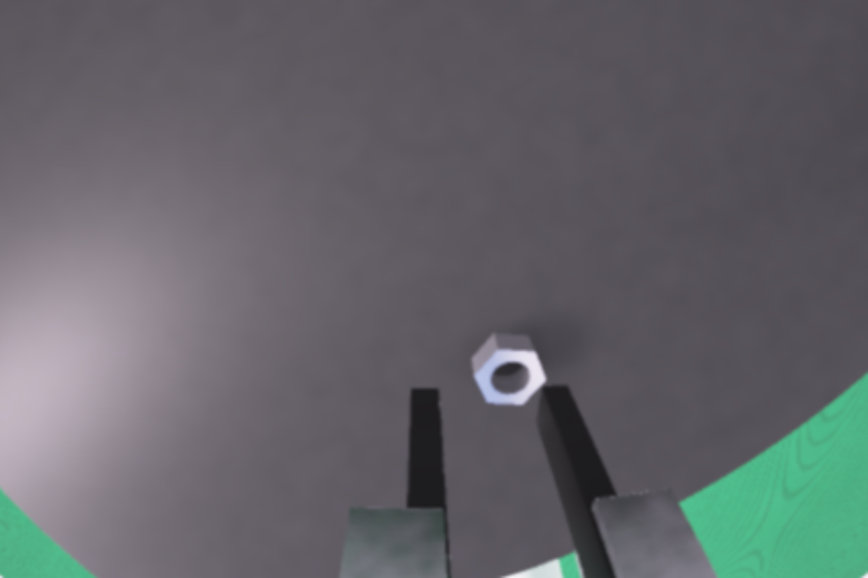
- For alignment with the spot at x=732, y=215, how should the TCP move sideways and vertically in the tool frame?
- right 113 mm; up 46 mm
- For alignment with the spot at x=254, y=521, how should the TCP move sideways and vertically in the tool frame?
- left 120 mm; down 143 mm
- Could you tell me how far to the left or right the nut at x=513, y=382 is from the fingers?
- right 19 mm
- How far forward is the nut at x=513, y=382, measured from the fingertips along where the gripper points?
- 52 mm
